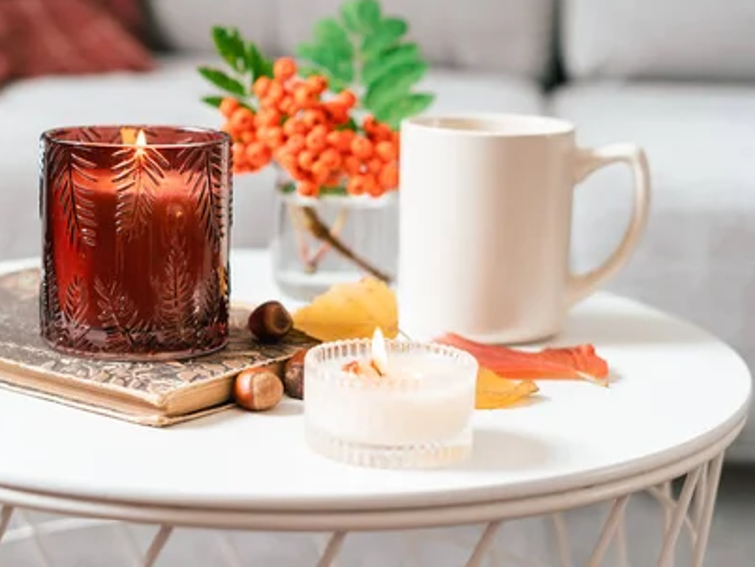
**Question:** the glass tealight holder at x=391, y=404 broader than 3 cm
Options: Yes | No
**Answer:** Yes

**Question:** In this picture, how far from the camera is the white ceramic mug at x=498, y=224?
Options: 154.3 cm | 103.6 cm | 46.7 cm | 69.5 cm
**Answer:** 103.6 cm

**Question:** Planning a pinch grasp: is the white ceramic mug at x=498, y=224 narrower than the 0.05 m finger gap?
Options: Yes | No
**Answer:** No

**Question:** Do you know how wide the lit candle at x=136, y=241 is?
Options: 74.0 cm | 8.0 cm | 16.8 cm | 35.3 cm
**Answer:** 8.0 cm

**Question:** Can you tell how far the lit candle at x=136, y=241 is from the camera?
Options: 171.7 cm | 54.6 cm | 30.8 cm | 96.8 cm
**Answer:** 96.8 cm

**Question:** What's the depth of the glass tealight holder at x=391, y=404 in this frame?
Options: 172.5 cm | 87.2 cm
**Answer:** 87.2 cm

